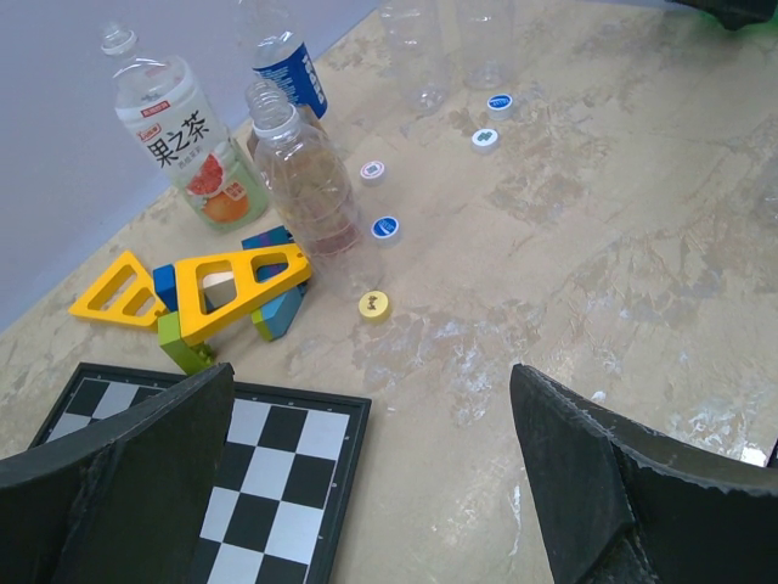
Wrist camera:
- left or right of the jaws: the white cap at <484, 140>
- right
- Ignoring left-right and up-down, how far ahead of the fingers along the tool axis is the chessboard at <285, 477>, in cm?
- around 5.6 centimeters
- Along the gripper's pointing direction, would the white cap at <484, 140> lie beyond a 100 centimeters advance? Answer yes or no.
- no
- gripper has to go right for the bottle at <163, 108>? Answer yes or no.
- no
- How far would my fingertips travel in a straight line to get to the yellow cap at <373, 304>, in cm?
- around 29.2 centimeters
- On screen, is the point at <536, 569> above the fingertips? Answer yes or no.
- no
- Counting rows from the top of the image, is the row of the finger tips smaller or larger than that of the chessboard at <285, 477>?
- smaller
